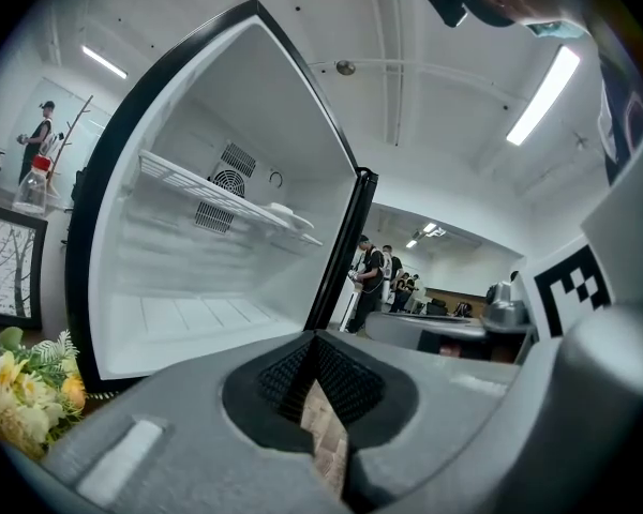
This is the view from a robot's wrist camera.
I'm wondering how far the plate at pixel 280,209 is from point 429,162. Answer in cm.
327.9 cm

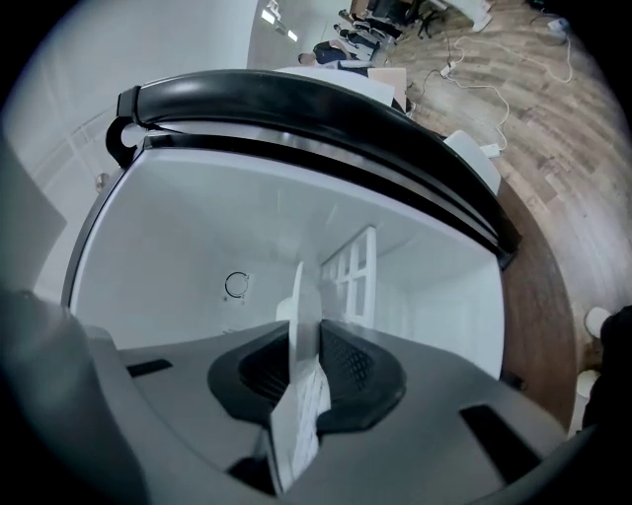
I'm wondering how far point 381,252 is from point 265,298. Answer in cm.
19.9 cm

